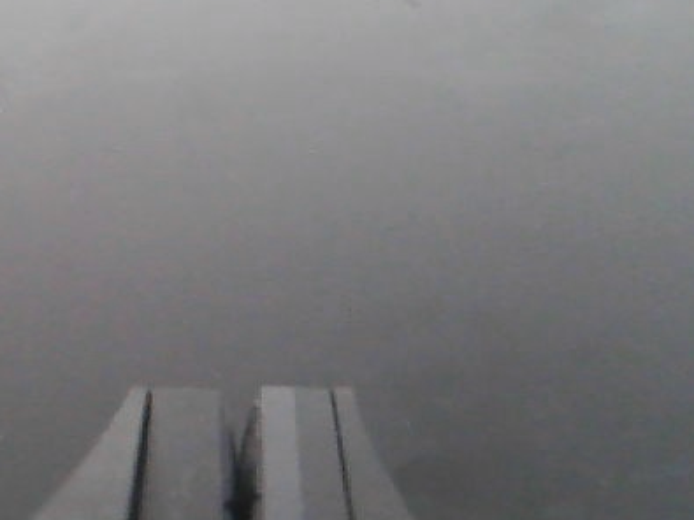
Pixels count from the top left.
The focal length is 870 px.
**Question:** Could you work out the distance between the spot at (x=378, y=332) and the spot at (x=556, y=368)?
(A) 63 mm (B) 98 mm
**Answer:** (A) 63 mm

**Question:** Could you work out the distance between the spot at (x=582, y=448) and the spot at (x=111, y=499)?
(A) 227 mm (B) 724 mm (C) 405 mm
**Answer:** (A) 227 mm

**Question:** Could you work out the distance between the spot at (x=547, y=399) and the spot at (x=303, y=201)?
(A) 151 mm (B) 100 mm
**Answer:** (A) 151 mm

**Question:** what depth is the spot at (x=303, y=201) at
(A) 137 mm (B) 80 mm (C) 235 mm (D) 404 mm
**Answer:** (D) 404 mm

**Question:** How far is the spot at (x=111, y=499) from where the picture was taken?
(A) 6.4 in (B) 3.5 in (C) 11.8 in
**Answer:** (B) 3.5 in

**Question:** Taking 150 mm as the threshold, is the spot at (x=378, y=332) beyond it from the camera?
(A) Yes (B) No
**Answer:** (A) Yes

